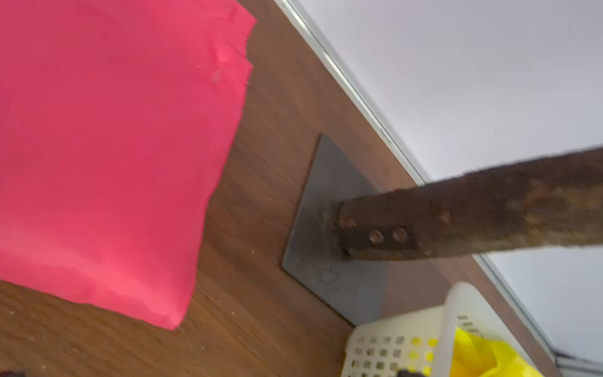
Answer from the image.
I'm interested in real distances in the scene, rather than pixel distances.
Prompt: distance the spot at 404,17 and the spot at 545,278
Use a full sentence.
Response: The 3D distance between the spot at 404,17 and the spot at 545,278 comes to 49 cm.

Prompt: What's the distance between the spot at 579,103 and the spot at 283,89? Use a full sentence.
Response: The straight-line distance between the spot at 579,103 and the spot at 283,89 is 29 cm.

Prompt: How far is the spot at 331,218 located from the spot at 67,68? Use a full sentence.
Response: Between the spot at 331,218 and the spot at 67,68, the distance is 27 cm.

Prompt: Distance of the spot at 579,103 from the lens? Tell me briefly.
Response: The spot at 579,103 is at a depth of 45 cm.

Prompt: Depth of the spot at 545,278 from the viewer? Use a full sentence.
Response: The distance from the camera to the spot at 545,278 is 72 cm.

